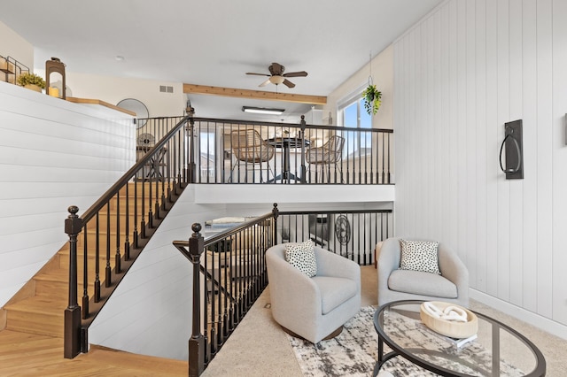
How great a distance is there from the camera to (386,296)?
2920 millimetres

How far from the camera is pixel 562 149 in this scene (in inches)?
98.0

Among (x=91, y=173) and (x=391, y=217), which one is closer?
(x=91, y=173)

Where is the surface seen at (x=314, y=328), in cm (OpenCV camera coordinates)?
(25, 112, 226)

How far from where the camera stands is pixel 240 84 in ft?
23.0

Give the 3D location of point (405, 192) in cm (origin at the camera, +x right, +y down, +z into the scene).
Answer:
(201, 7, 466)

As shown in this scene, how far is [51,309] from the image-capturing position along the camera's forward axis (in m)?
2.52

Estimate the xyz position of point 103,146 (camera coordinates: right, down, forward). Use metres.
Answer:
(-2.38, -0.56, 3.74)

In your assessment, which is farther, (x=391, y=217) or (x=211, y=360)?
(x=391, y=217)

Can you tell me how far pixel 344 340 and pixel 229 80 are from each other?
6.10 m

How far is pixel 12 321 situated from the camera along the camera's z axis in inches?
97.6

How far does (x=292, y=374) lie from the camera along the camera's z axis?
1953mm

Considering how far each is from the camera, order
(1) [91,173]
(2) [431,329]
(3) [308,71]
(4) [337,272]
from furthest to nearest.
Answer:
(3) [308,71] → (1) [91,173] → (4) [337,272] → (2) [431,329]

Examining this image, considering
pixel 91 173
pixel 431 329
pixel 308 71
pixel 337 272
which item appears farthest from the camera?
pixel 308 71

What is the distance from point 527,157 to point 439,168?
117cm

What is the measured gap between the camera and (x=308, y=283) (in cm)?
229

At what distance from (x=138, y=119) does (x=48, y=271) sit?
451 cm

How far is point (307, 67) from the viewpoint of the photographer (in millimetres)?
6000

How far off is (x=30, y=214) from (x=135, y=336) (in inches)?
63.9

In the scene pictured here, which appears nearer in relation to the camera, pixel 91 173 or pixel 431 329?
pixel 431 329

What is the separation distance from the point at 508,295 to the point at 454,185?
1.37 m

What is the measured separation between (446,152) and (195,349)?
12.2ft

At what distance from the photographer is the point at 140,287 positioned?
3059 millimetres
